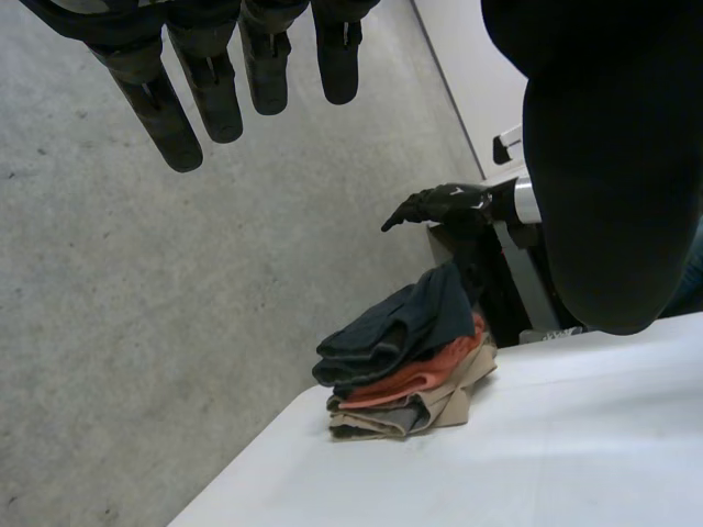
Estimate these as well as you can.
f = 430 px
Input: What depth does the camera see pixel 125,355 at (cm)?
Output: Pixel 125,355 appears at a camera distance of 67.4cm.
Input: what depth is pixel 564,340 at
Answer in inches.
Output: The camera sees pixel 564,340 at a depth of 25.8in.
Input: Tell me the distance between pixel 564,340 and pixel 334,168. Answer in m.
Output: Taking depth into account, pixel 564,340 and pixel 334,168 are 0.873m apart.
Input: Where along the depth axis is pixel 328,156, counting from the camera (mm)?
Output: Looking through the camera, pixel 328,156 is about 1320mm away.
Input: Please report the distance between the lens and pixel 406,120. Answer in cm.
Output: Pixel 406,120 has a depth from the camera of 191.9cm.
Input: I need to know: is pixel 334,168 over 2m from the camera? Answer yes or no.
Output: No
